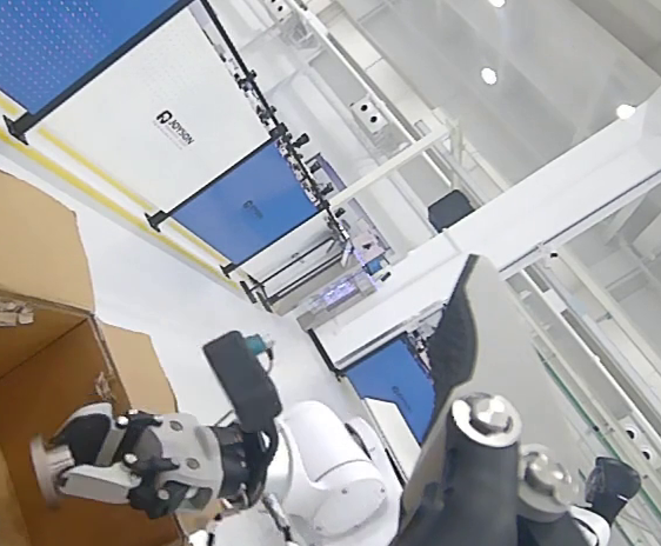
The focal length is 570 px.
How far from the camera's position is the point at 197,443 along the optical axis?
0.43 m

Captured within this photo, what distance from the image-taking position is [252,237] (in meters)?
4.92

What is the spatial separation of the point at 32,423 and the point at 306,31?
10108mm

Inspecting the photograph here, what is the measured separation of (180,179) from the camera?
3693mm

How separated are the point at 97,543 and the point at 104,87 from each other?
2.62 meters

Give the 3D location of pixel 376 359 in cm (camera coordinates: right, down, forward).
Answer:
(56.4, 110.0, 763.0)

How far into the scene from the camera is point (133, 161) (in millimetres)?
3250

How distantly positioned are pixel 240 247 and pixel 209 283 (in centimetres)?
51.4

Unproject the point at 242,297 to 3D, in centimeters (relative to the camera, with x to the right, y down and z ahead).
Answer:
(-83.3, 23.8, 546.9)

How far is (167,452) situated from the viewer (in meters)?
0.41

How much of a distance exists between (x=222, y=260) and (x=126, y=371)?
4.59 meters

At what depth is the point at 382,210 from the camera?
30.571ft

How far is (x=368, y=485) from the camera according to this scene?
20.11 inches

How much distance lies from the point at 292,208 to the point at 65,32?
2.79 meters

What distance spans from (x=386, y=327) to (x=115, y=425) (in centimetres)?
699.8

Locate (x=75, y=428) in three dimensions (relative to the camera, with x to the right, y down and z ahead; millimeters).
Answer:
(-186, 119, 396)

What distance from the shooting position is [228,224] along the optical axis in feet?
14.75

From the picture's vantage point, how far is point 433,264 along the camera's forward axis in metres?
7.36
